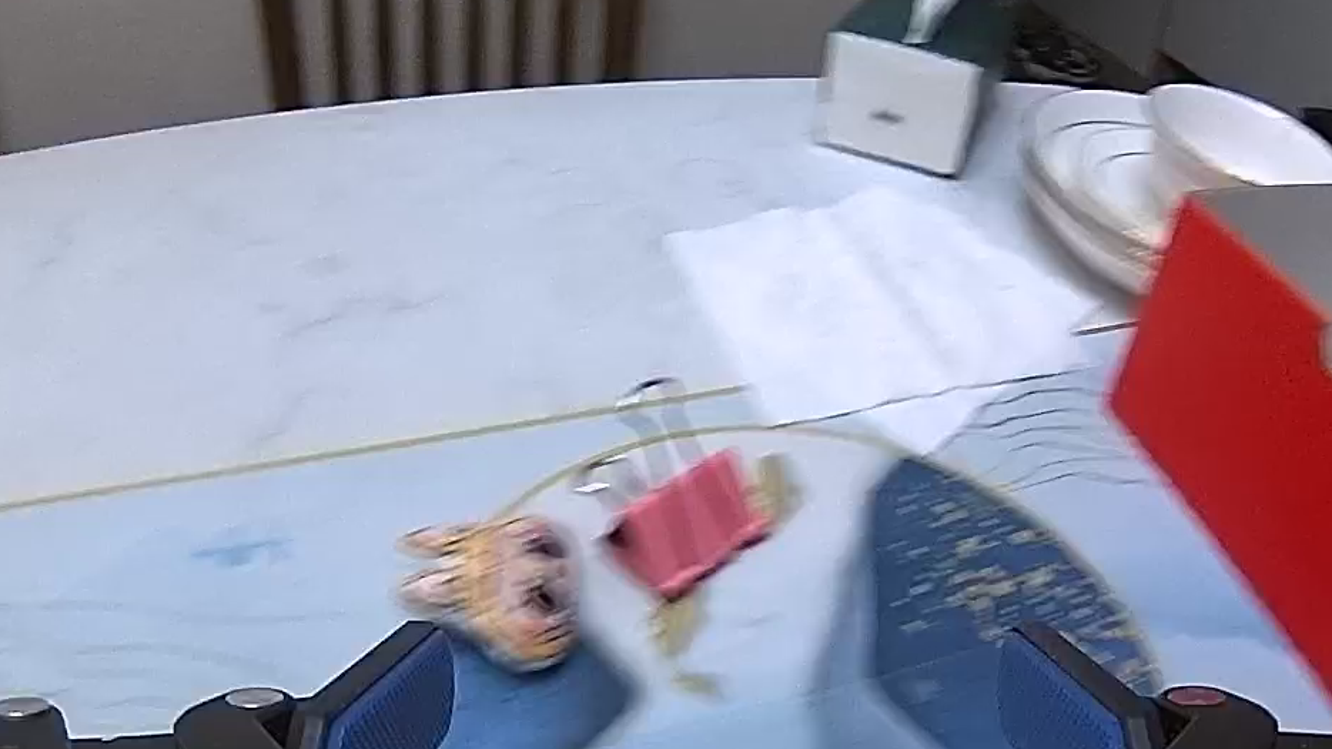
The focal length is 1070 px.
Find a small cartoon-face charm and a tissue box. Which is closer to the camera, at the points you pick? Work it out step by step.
Small cartoon-face charm: pixel (497, 581), depth ~ 31.7 cm
Tissue box: pixel (893, 99), depth ~ 59.3 cm
Depths: 31.7 < 59.3
Closer to the camera: small cartoon-face charm
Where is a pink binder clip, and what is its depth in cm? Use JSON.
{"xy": [670, 530], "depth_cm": 35.4}
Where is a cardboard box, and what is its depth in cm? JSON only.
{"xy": [1297, 330], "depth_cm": 34.2}
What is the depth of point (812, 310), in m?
0.487
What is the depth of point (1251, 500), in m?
0.373
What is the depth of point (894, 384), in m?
0.452
